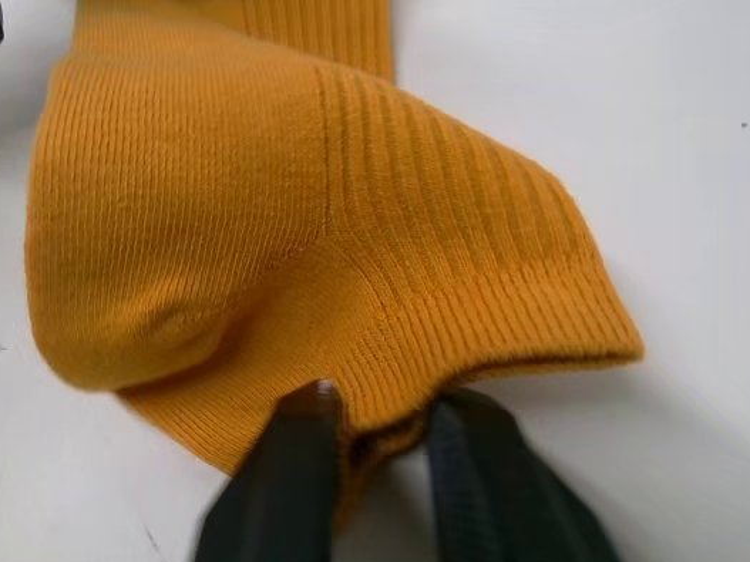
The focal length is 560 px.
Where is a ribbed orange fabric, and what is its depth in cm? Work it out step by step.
Location: (261, 224)
Edge pixels: (39, 347), (463, 125)
Apparent span = sqrt((463 - 39)**2 + (347 - 125)**2) = 479 px
Physical span ~ 8.0 cm
Distance from the camera = focal length * physical span / apparent span = 560 * 8.0 / 479 = 9.4 cm
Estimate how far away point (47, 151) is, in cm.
8.3
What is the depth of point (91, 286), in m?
0.088
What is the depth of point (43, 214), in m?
0.083
